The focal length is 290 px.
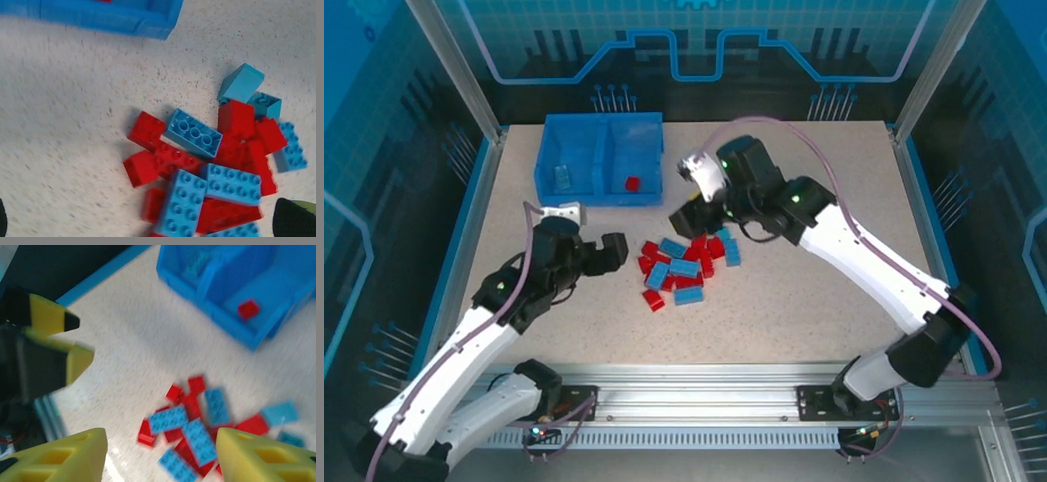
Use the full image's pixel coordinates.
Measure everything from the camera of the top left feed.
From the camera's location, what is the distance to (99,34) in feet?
1.170

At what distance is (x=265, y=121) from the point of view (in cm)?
36.7

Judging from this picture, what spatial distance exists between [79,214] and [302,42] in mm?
454

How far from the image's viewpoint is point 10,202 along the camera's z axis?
258mm

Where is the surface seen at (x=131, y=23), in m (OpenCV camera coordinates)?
(-0.031, -0.110, 0.325)

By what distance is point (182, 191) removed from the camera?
27.8 cm

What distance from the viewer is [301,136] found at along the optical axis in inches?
16.64

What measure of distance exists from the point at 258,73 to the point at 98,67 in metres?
0.200

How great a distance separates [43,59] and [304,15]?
47.0 centimetres

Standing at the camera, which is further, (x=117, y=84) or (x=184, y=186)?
(x=117, y=84)

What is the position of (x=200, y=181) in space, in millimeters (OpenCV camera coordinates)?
(42, 62, 286)

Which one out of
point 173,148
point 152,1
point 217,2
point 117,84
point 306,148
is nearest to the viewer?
point 173,148

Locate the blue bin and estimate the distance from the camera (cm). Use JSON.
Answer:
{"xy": [114, 15], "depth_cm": 30.9}

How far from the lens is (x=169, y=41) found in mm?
395

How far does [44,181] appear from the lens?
27.5 centimetres

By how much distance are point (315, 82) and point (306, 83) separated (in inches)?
0.87

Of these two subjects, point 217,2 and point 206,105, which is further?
point 217,2

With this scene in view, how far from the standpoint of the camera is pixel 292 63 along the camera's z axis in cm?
47.2
